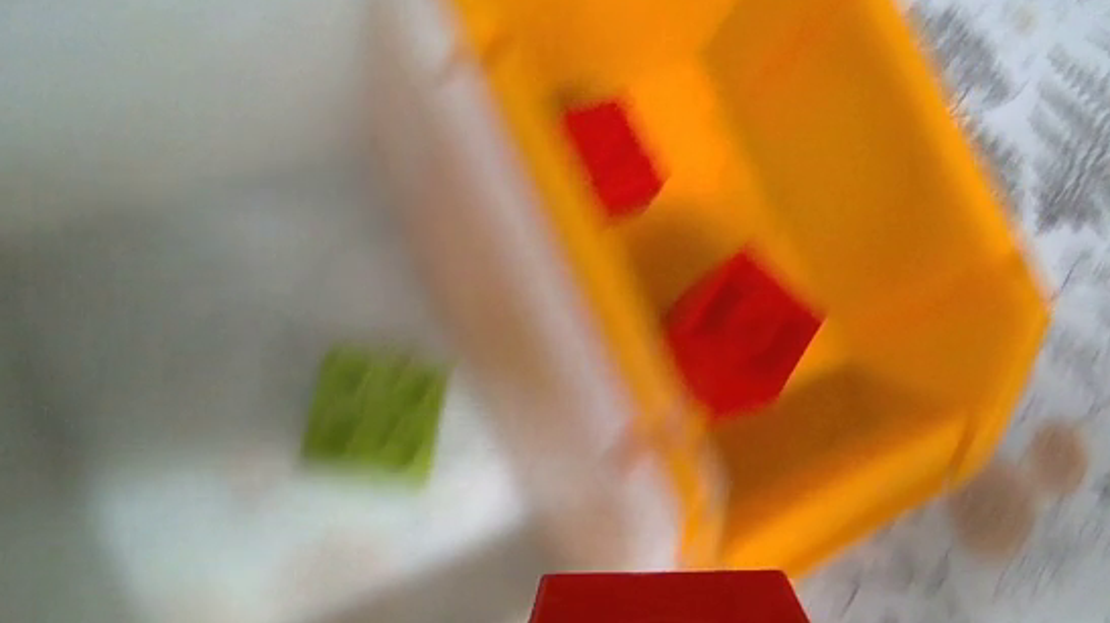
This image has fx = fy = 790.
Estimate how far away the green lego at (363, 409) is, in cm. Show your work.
Actual size: about 3.1 cm
Edges: (312, 400), (439, 424)
Size in the image = sqrt((439 - 312)^2 + (424 - 400)^2) = 129 px
Distance = focal length * actual size / size in the image = 790 * 3.1 / 129 = 19.0 cm
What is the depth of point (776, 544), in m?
0.205
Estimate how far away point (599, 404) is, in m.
0.160
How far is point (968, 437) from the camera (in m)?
0.234
